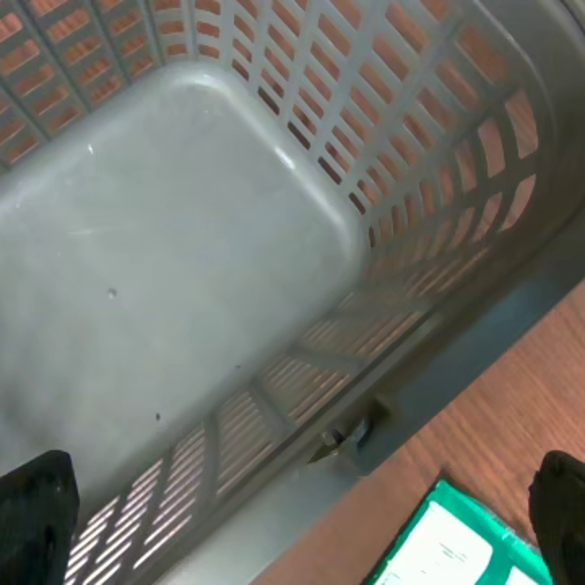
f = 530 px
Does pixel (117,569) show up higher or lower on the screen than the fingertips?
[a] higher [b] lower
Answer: b
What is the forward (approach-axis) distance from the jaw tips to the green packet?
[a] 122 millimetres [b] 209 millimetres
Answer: b
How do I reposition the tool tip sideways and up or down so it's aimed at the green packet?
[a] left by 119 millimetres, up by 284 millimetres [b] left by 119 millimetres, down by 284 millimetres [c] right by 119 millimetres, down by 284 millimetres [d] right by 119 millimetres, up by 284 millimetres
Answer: c
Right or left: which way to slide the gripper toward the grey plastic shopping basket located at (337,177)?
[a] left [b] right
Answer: b
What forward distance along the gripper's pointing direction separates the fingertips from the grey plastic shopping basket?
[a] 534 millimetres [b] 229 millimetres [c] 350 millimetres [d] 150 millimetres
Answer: c
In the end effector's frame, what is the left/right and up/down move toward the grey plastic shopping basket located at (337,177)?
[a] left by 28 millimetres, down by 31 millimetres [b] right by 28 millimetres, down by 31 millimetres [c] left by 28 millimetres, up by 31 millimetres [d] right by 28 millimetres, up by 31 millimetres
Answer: b
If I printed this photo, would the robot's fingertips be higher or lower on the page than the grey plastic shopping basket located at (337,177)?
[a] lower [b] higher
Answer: a
